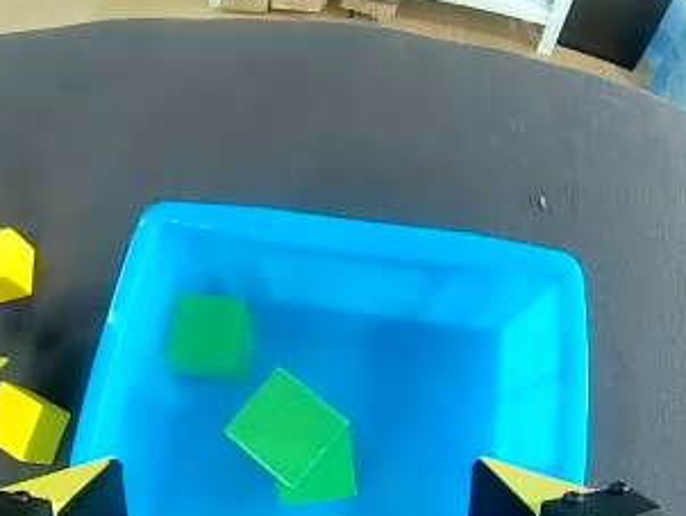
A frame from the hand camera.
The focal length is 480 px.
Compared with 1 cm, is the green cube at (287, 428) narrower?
No
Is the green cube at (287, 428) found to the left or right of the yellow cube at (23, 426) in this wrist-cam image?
Right
